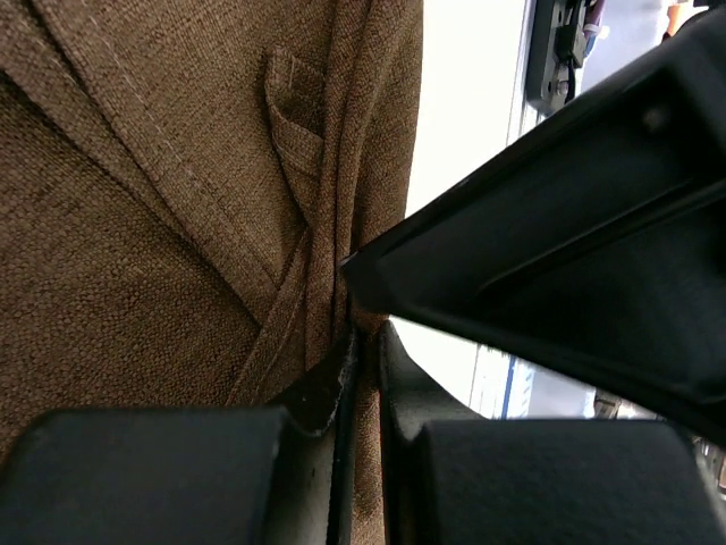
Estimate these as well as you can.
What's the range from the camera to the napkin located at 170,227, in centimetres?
10 cm
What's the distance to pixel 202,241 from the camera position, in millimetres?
110 mm
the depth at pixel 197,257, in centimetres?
11 cm
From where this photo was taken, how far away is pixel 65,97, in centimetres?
8 cm
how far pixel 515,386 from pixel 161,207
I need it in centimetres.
32 cm
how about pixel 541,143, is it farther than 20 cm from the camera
nope
